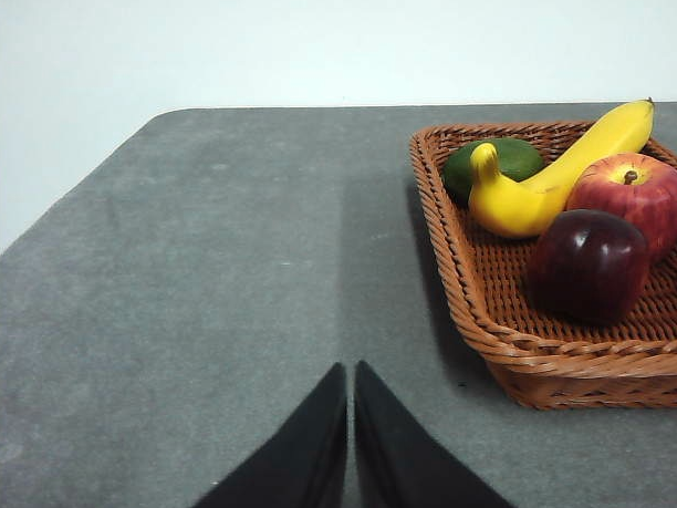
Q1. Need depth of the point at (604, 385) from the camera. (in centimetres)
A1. Around 22.5 centimetres.

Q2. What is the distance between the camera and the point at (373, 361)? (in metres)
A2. The depth is 0.290 metres.

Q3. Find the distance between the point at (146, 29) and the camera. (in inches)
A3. The point at (146, 29) sits about 26.1 inches away.

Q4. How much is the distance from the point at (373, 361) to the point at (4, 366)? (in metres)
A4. ~0.213 metres

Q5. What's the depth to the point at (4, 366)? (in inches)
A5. It's roughly 11.7 inches from the lens.

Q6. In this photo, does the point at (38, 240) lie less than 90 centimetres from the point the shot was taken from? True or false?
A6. true

